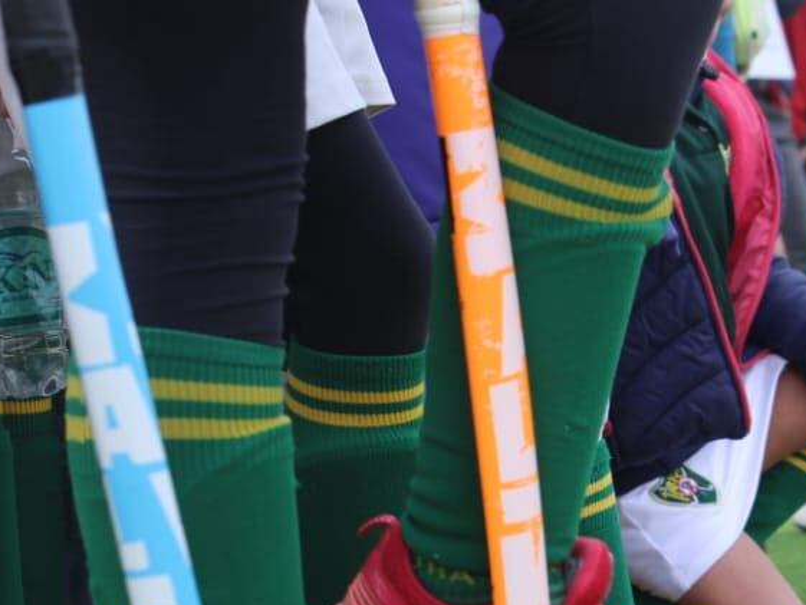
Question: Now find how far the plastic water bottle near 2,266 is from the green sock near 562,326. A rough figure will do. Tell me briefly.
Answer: 64 cm

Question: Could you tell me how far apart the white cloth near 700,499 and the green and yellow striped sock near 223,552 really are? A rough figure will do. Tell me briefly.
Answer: Around 132 cm, point to point.

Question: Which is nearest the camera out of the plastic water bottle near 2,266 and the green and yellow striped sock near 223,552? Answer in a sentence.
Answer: Pretty sure it's the green and yellow striped sock.

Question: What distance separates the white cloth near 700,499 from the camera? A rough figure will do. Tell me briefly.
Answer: 321 cm, roughly.

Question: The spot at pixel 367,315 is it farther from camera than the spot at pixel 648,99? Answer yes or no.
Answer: yes

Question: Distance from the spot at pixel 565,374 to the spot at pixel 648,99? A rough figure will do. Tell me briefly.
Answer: Close to 15 cm.

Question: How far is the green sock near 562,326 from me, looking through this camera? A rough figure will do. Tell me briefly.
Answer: Roughly 199 cm from the viewpoint.

